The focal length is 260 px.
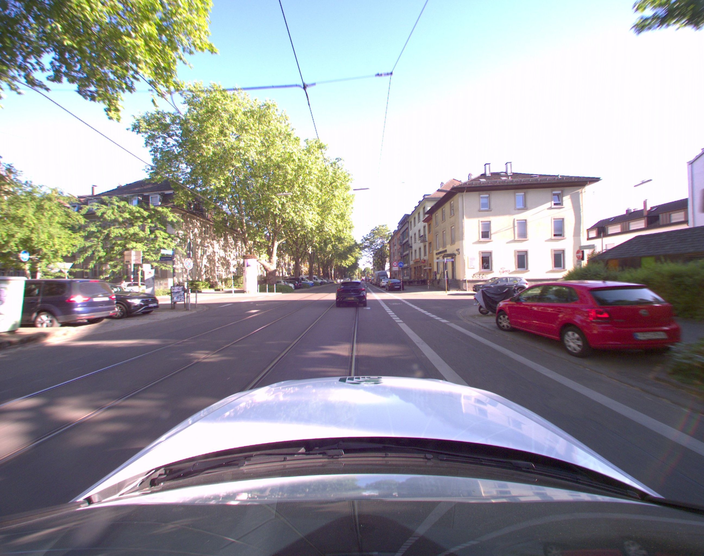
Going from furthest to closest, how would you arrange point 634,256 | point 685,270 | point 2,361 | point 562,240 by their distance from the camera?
point 562,240 > point 634,256 > point 685,270 > point 2,361

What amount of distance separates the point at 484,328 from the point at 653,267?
228 inches

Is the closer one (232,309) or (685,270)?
(685,270)

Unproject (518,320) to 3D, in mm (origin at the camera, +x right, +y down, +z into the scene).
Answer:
(4206, 1138, 6863)

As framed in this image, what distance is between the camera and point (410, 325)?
8667 mm

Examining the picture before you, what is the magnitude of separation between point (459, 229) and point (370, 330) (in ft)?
70.2

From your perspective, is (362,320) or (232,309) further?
(232,309)

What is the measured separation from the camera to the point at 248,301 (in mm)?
19789

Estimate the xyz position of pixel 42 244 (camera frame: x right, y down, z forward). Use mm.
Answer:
(-17599, -1781, 14725)

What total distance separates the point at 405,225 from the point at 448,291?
35.1 meters

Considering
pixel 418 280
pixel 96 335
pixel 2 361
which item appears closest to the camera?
pixel 2 361

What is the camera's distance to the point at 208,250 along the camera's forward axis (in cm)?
3927

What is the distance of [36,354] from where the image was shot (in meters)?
6.11

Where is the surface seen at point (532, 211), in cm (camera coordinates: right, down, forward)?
(1668, -614, 2507)

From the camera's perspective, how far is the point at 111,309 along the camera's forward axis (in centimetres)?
1004

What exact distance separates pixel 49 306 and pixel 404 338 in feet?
38.5

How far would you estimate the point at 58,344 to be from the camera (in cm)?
724

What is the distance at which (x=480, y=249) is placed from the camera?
25.6 m

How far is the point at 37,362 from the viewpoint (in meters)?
5.39

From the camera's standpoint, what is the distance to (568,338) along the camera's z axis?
5.29 metres

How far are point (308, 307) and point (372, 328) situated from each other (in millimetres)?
7337

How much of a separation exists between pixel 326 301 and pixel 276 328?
31.4 ft

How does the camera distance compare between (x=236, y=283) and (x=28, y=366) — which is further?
(x=236, y=283)
